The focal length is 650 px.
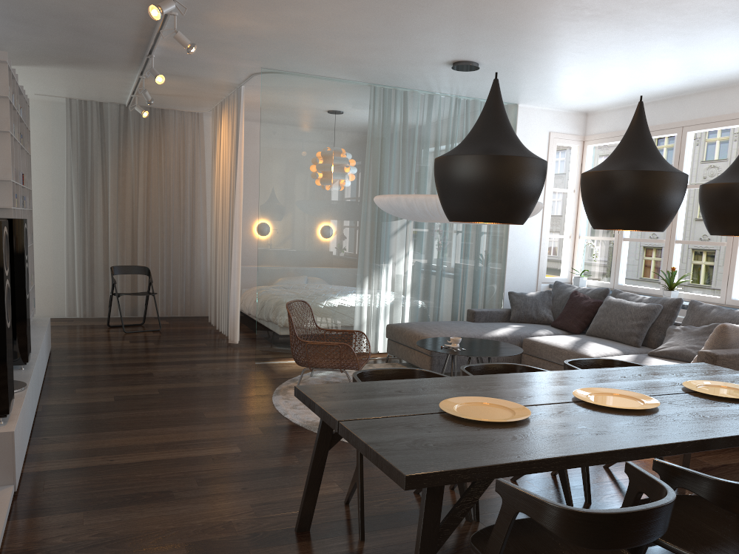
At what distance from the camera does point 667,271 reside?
646 cm

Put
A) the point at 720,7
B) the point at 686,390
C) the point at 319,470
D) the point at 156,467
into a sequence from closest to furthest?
the point at 319,470
the point at 686,390
the point at 156,467
the point at 720,7

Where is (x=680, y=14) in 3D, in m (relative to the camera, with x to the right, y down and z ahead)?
(1.96, -1.65, 4.26)

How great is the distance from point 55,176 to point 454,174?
25.0 feet

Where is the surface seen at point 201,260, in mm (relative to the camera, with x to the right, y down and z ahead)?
(-2300, -218, 8989)

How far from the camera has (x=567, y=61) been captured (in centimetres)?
550

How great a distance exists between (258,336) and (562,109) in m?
4.25

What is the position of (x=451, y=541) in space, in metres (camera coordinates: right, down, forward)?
(0.37, 1.18, 2.86)

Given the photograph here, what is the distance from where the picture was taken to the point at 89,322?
8447mm

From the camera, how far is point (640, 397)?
2.85 meters

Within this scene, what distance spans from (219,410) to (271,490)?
1.53m

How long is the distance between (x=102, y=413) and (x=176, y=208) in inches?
188

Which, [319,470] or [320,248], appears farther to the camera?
[320,248]

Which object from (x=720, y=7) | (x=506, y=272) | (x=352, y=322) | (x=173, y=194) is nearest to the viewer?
(x=720, y=7)

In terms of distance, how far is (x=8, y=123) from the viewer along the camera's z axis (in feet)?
15.0

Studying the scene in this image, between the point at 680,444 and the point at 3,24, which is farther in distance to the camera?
the point at 3,24

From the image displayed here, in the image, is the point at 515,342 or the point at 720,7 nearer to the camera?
the point at 720,7

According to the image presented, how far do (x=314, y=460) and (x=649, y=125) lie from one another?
221 inches

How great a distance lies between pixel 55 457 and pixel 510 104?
571 cm

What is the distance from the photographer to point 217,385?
17.9ft

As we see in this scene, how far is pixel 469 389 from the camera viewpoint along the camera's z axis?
2.90 m

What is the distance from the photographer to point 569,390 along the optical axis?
2.98 metres

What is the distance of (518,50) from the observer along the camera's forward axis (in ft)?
17.2
